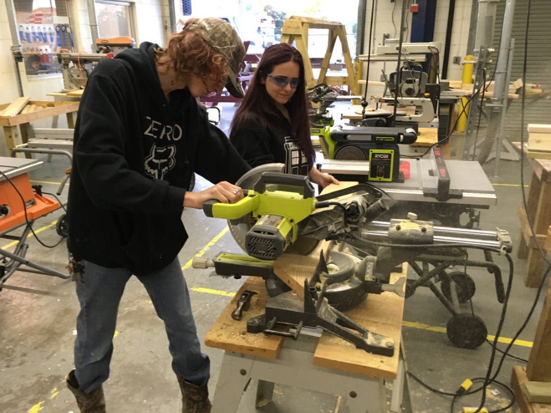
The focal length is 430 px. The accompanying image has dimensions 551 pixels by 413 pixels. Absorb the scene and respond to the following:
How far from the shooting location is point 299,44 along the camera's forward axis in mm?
5184

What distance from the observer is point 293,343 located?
1.00 m

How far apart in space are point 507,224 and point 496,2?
6.71 ft

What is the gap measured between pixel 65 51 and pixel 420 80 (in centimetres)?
395

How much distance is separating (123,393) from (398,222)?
140 centimetres

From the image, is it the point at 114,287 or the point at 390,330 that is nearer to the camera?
the point at 390,330

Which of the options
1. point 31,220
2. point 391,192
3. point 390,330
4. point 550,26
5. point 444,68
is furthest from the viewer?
point 444,68

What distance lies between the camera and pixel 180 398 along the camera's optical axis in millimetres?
1768

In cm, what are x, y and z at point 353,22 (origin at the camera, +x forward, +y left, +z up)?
(770, -139, 327)

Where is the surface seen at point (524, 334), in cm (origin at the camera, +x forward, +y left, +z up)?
(216, -125, -64)

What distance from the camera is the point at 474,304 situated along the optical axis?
7.85 ft

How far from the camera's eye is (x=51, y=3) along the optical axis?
575 centimetres

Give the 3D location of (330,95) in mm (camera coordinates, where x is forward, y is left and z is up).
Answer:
(3633, -465, 930)

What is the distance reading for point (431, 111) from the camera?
310 cm

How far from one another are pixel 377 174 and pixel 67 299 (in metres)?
1.87

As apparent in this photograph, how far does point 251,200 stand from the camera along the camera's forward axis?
1.01 meters

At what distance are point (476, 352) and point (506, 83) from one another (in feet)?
10.1

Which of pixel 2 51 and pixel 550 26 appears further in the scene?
pixel 550 26

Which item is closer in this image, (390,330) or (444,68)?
(390,330)

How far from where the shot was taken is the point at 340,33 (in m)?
5.83

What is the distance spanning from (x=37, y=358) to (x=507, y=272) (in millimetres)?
2697

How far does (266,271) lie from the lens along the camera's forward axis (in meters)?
1.07

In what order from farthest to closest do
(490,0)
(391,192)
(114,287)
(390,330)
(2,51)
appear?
(2,51), (490,0), (391,192), (114,287), (390,330)
